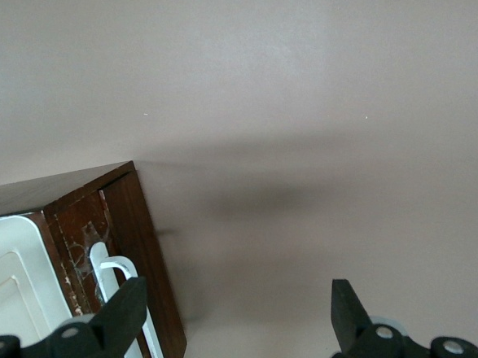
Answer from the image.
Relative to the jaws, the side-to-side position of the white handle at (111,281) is 15.9 centimeters left.
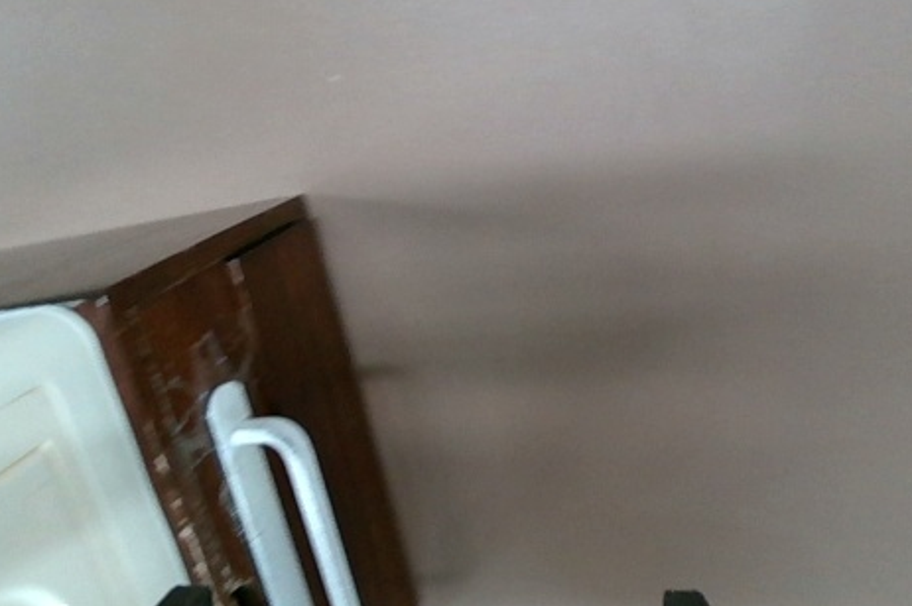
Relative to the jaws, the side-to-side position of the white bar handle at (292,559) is 9.0 centimeters left.
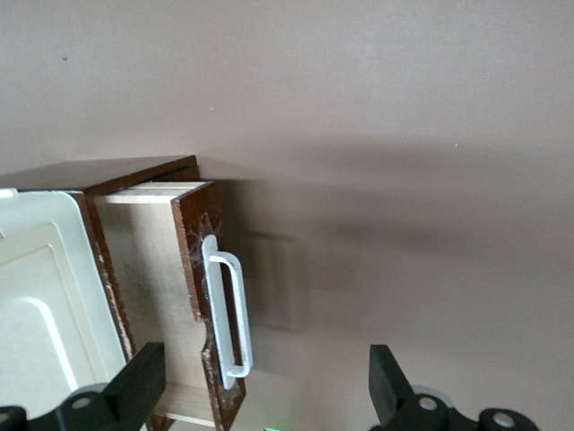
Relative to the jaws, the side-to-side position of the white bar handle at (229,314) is 6.1 centimeters left.
